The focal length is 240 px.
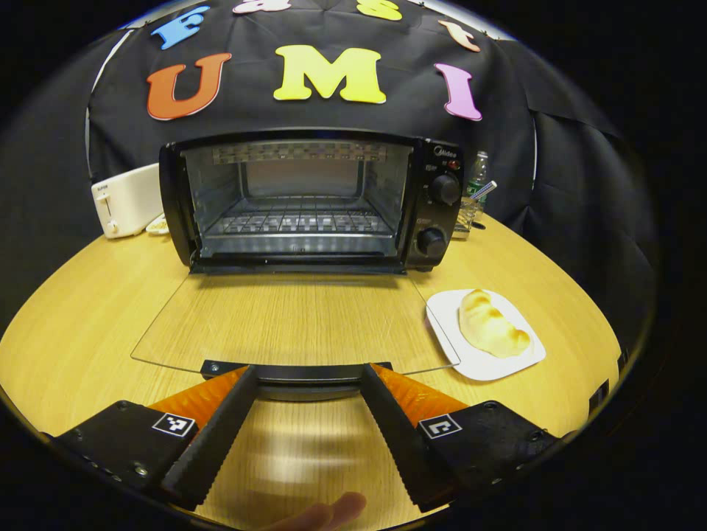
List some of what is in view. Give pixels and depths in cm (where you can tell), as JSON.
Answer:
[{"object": "white toaster", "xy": [126, 200], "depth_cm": 27.0}, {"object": "pale bread roll", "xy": [493, 324], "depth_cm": 18.9}, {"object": "water bottle", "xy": [479, 175]}, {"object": "wire rack", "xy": [300, 217]}, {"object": "white plate", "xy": [479, 365], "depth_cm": 17.2}, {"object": "black electric oven", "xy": [435, 214], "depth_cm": 24.0}]

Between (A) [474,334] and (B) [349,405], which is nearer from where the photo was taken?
(B) [349,405]

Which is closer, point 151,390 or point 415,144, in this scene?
point 151,390

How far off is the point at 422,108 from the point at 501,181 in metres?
0.407

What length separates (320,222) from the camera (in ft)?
0.986

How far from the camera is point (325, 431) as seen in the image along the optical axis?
0.121 metres

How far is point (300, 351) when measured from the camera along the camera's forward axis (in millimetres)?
182

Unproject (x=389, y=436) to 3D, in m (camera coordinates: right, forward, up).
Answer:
(0.022, 0.082, -0.090)

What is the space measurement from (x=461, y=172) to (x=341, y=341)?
22.6 centimetres

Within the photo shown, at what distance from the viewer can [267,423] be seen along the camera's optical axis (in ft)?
0.392

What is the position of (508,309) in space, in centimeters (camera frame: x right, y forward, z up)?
(18.8, 23.2, -5.6)

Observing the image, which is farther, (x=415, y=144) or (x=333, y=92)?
(x=333, y=92)

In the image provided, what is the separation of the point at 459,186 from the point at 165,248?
0.436 metres

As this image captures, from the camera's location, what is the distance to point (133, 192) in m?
0.282

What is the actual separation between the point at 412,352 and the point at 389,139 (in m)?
0.219

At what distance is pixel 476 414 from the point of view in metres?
0.069

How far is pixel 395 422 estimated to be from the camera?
0.083 meters

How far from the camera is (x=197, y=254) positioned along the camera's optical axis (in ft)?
0.766
